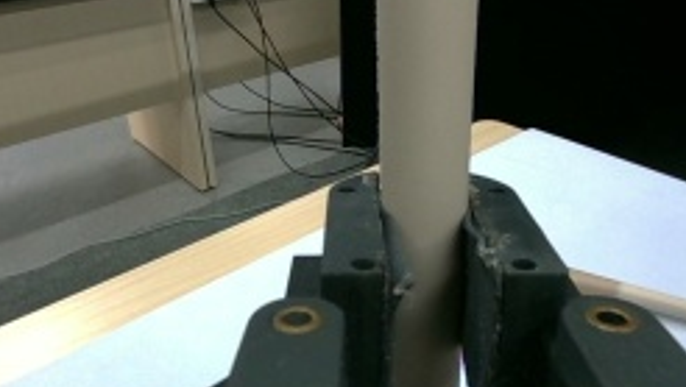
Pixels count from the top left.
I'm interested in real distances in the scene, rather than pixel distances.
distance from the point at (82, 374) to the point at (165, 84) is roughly 5 ft
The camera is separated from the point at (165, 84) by 6 ft.
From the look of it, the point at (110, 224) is 6 ft from the camera.
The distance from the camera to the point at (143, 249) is 6 ft.
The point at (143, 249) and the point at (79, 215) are 1 ft apart.
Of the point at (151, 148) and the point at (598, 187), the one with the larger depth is the point at (151, 148).
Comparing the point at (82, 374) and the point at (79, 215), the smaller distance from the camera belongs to the point at (82, 374).
